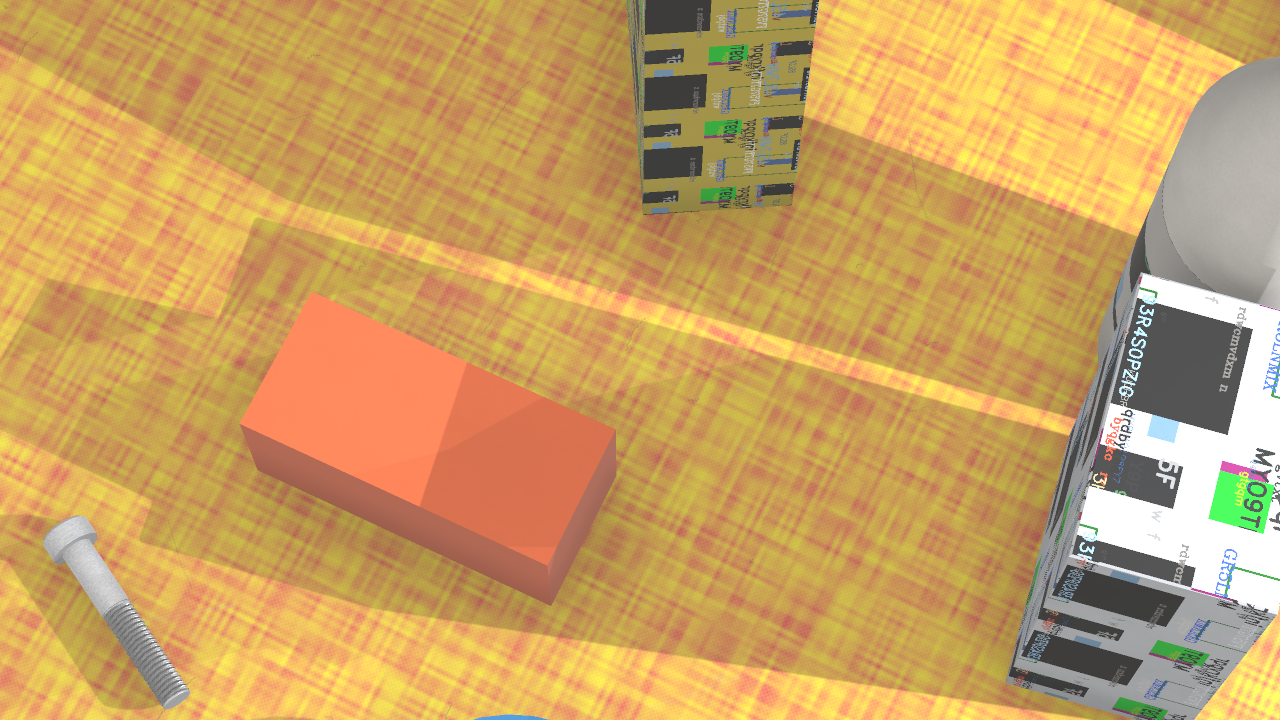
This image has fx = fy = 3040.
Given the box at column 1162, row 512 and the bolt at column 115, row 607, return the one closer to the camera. box
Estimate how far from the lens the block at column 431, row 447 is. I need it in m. 1.086
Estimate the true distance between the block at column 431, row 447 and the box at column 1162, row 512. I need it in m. 0.272
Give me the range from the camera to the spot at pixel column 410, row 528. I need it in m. 1.115
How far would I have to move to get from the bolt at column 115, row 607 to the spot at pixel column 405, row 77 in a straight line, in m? 0.241
